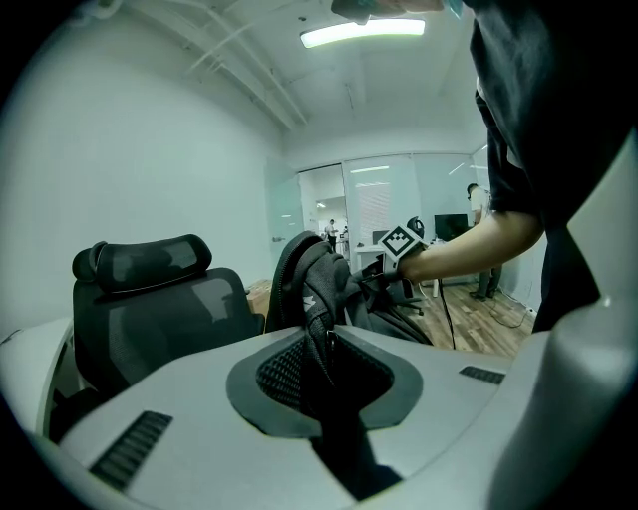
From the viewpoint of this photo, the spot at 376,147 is 104.0 in away.
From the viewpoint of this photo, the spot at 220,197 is 62.9 in away.
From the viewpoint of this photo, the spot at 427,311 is 68.3 in away.
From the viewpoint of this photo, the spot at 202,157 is 50.8 in away.
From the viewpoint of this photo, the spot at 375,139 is 103.0 in away.
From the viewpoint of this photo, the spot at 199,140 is 47.6 in away.
